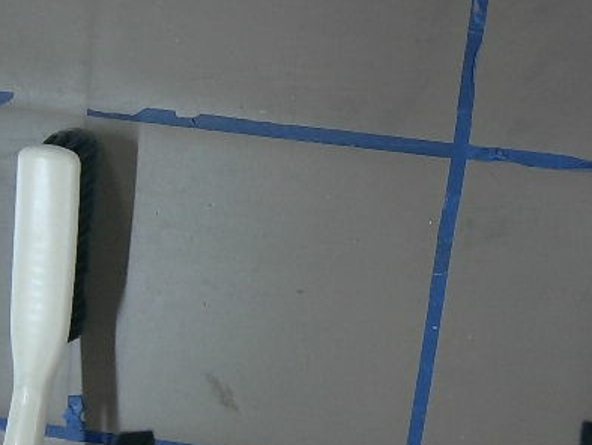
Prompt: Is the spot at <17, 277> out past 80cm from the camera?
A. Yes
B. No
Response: B

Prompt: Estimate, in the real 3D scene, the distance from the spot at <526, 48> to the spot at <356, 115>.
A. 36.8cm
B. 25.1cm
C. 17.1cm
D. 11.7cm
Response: D

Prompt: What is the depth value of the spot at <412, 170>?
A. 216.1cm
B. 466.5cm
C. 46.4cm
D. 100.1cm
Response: C

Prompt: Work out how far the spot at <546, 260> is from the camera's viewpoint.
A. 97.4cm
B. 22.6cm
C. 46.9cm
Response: C

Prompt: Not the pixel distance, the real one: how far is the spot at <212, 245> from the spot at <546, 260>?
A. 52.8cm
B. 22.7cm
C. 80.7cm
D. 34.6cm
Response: B

